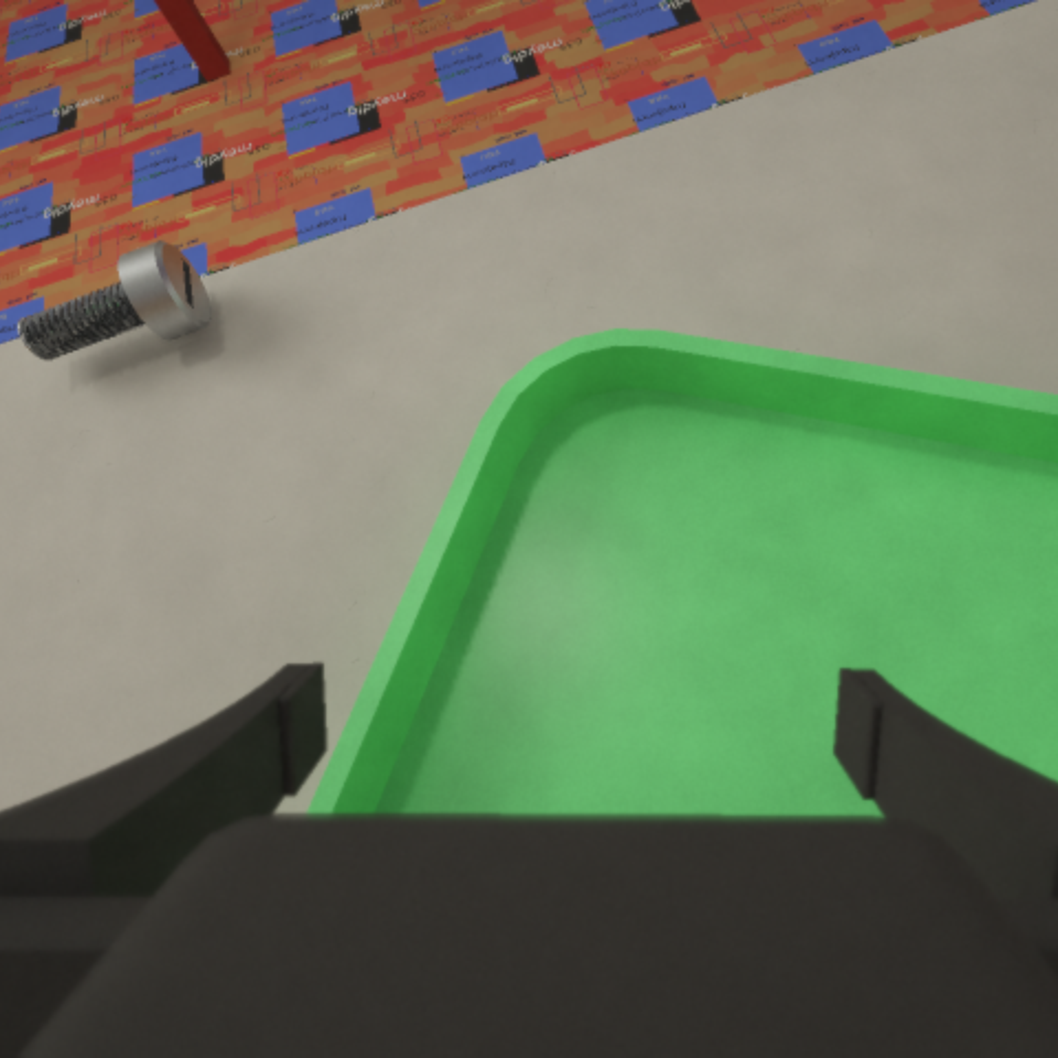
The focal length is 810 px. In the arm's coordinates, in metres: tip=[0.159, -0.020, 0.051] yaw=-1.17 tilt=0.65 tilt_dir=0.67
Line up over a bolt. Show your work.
Bolt: at (131, 303)
Where the gripper would land if lowered vertically: (649, 785)
Offset right in the picture: about -0.166 m
Offset up in the picture: about 0.152 m
Picture right, in the arm's axes = (cos(yaw), sin(yaw)) = (cos(-1.17), sin(-1.17)) = (0.390, -0.921)
Picture up, in the arm's axes = (-sin(yaw), cos(yaw)) = (0.921, 0.390)
Move = offset right * picture right + offset up * picture up = -0.166 * (0.390, -0.921) + 0.152 * (0.921, 0.390) = (0.075, 0.212) m
New position = tip + move = (0.159, -0.020) + (0.075, 0.212) = (0.234, 0.192) m
Length of the move = sqrt(0.075^2 + 0.212^2) = 0.225 m
Lined up before moving (within 0.02 m)? 0.225 >= 0.02, so no
